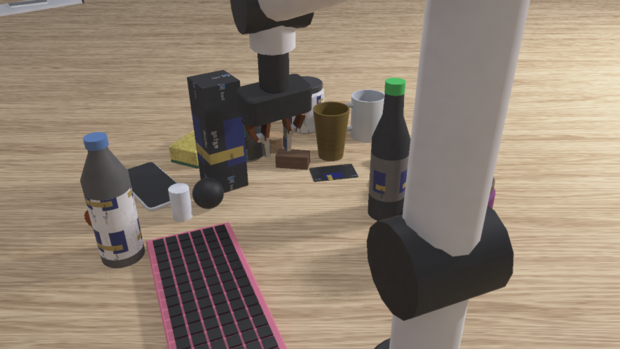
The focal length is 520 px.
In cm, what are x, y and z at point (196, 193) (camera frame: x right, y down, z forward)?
(-18.7, 3.2, 85.5)

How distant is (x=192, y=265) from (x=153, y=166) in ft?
1.093

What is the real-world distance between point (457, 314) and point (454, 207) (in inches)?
4.80

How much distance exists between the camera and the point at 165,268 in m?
0.725

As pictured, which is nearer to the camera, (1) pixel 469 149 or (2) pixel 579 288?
(1) pixel 469 149

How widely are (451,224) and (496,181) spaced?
1.952 ft

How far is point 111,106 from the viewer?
128.5 centimetres

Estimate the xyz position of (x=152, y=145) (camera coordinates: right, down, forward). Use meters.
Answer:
(-0.334, -0.062, 1.097)

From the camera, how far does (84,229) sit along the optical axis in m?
0.836

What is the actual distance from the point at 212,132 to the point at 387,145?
0.293m

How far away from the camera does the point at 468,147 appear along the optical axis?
0.372 metres

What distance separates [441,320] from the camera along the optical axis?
1.513 feet

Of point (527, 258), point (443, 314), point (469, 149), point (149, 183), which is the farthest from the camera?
point (149, 183)

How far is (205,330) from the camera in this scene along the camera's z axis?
0.629 metres

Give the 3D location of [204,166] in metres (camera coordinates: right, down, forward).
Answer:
(-0.188, -0.014, 0.919)

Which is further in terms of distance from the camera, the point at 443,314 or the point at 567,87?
the point at 567,87

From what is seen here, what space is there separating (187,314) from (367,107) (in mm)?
579

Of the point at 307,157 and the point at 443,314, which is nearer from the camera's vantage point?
the point at 443,314

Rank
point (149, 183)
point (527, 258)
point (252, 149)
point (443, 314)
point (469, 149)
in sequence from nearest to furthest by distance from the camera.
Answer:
point (469, 149)
point (443, 314)
point (527, 258)
point (149, 183)
point (252, 149)

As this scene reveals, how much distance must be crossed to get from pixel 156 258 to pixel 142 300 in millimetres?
70

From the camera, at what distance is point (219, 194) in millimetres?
863

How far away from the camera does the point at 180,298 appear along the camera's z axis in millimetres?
678

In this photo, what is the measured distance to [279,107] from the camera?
79.6 cm
